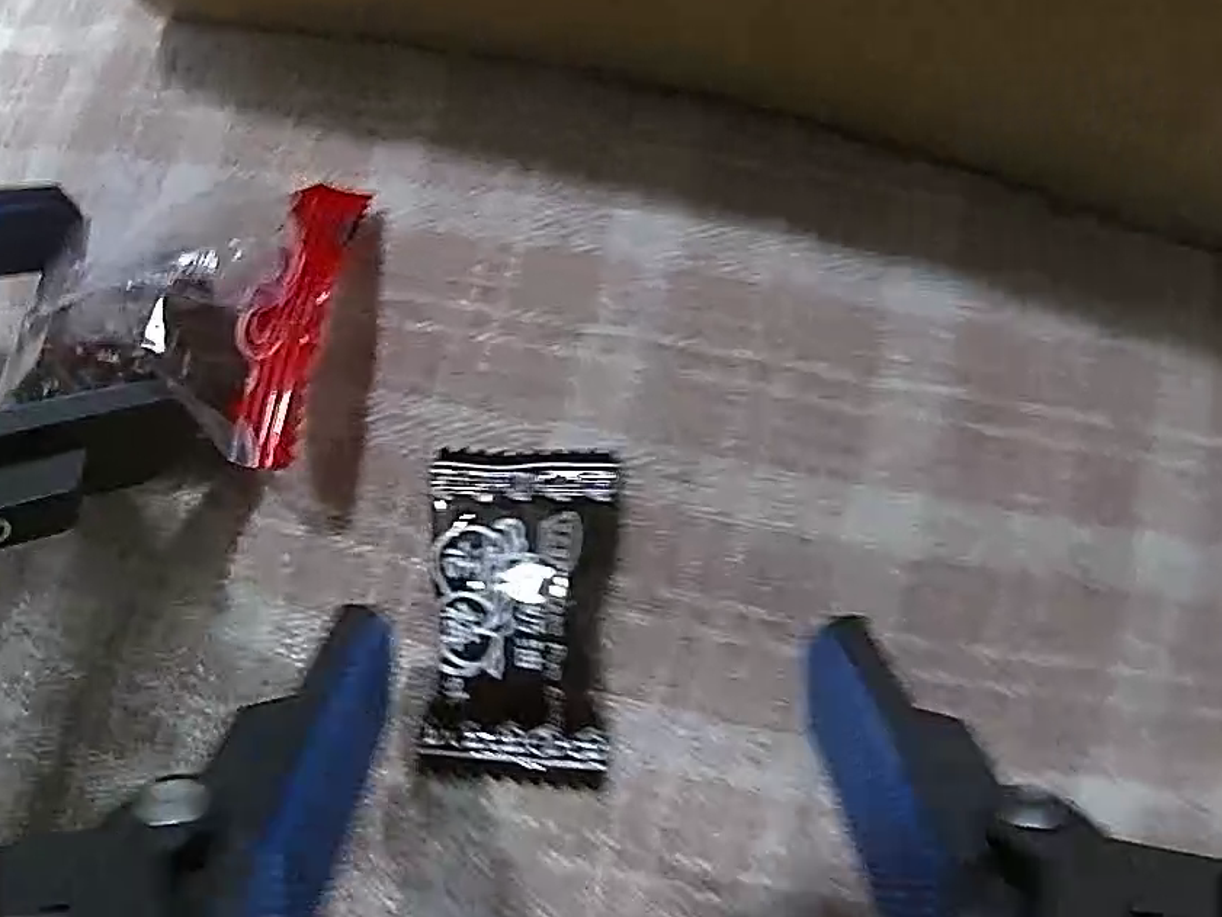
Query: I need the 3D location of the small black packet in the camera's coordinate frame (x right, y down, z forward). What is it in centimetres?
Result: (-0.9, 1.8, 13.1)
